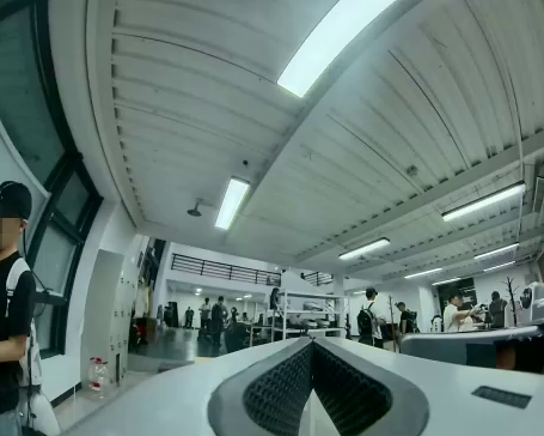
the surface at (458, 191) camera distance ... 5.1 feet.
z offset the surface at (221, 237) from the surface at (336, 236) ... 1.8 feet.
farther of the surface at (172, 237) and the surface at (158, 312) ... The surface at (158, 312).
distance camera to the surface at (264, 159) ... 6.5 feet.
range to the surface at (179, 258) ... 21.6 feet.
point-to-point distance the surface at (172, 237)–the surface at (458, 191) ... 15.9 feet.
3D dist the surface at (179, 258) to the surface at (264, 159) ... 20.0 feet.
